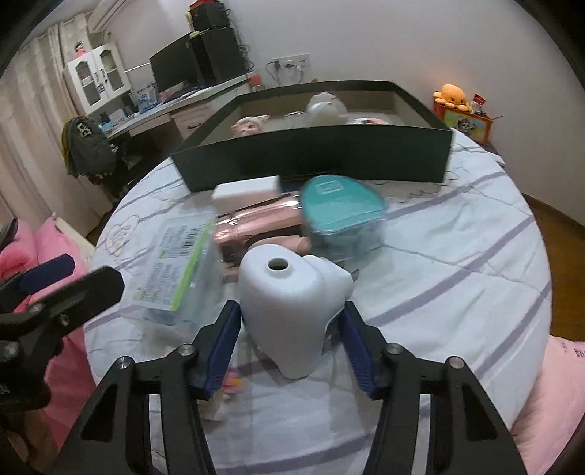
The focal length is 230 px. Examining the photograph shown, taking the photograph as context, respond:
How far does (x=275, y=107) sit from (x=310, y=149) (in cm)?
23.9

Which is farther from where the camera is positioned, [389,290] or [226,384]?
[389,290]

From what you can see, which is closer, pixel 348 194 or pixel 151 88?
pixel 348 194

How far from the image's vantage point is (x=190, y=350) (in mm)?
72

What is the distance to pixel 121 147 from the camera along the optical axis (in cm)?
126.9

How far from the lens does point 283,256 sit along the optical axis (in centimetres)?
9.9

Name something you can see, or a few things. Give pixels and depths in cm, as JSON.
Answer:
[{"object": "white vase", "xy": [293, 303], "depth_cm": 8.4}]

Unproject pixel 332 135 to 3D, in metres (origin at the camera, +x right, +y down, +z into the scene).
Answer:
(0.036, -0.095, 0.166)

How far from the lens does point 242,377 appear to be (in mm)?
108

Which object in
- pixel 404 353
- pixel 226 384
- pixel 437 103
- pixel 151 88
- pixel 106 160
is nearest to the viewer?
pixel 404 353

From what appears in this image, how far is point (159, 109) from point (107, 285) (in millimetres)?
1557

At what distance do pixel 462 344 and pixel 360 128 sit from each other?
0.170 metres

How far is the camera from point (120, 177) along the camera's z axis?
1381 mm

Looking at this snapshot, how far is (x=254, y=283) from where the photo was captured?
91 mm

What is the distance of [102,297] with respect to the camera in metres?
0.072

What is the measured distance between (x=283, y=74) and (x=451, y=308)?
60.09 inches

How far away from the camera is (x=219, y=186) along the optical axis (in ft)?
0.554

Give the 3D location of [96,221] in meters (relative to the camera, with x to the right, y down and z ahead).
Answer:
(-2.035, -0.306, 1.732)
